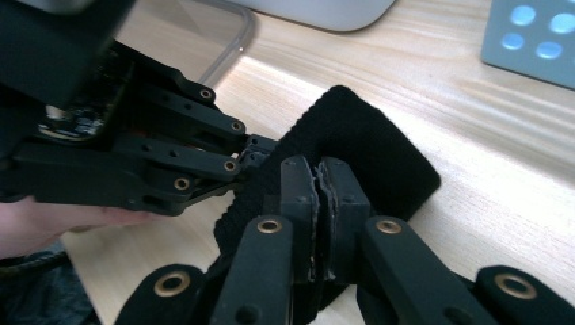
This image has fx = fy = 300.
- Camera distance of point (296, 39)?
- roughly 22.9 centimeters
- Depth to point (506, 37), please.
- roughly 14.3 centimeters
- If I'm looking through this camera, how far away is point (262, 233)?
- roughly 6.3 centimeters
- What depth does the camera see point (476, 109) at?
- roughly 15.8 centimeters
